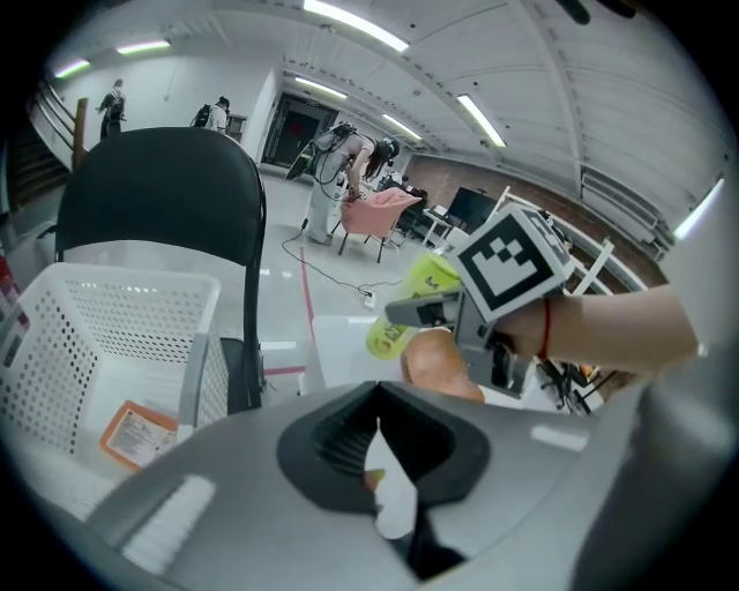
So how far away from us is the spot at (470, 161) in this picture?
Estimated at 353.3 centimetres.

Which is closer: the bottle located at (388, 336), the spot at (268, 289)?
It's the bottle located at (388, 336).

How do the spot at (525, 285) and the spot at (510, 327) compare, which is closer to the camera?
That would be the spot at (525, 285).

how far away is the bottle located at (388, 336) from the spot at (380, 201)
It's about 215.8 centimetres.

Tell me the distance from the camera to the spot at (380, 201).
Maybe 201.9 centimetres.

